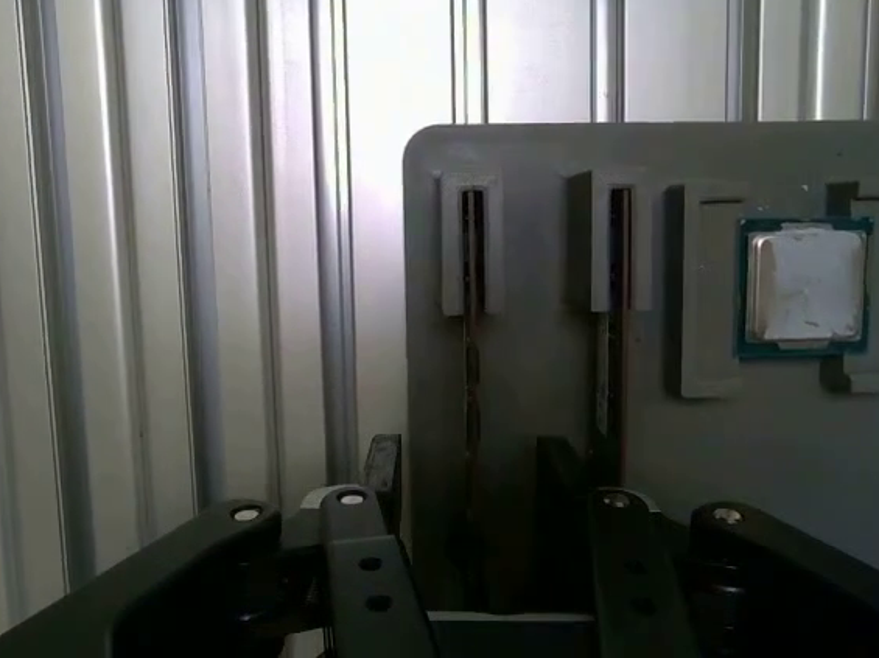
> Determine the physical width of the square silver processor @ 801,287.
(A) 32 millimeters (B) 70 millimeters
(A)
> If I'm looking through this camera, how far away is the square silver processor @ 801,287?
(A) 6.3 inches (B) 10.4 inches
(A)
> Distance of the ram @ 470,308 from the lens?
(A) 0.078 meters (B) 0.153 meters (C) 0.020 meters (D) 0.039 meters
(B)
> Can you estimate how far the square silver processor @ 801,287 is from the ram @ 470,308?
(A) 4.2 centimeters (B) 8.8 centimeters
(B)
